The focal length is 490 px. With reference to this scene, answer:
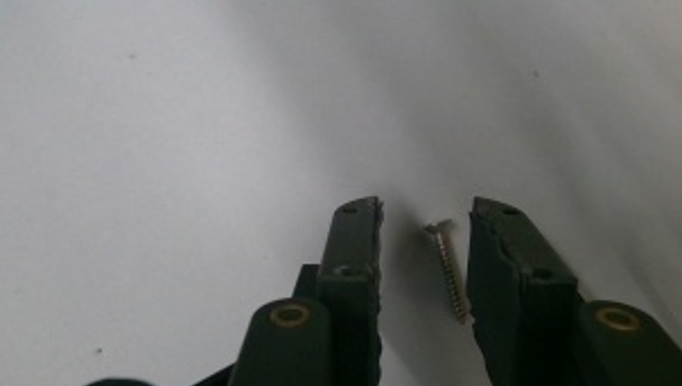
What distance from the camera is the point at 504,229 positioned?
3.23 inches

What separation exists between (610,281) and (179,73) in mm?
120

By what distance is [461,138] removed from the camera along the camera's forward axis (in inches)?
4.85

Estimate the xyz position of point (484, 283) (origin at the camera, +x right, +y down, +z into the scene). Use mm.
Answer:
(25, 16, 83)

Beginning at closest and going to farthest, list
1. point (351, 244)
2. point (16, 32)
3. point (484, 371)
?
point (351, 244)
point (484, 371)
point (16, 32)

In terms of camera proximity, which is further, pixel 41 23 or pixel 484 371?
pixel 41 23

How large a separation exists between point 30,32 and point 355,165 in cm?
9.3

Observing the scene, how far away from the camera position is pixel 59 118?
0.129 meters

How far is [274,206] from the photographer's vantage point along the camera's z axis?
12.2 centimetres

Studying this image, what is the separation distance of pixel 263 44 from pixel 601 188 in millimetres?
95

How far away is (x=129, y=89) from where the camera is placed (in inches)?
5.12

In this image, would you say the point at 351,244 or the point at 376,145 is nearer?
the point at 351,244

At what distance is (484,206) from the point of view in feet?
0.299

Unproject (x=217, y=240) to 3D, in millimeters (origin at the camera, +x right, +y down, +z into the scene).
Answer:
(-30, 11, 121)

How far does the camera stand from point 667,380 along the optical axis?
51 millimetres

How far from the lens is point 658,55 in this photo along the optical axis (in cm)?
12.5

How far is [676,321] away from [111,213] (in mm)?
139

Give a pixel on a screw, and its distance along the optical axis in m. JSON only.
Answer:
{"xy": [446, 269], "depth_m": 0.116}
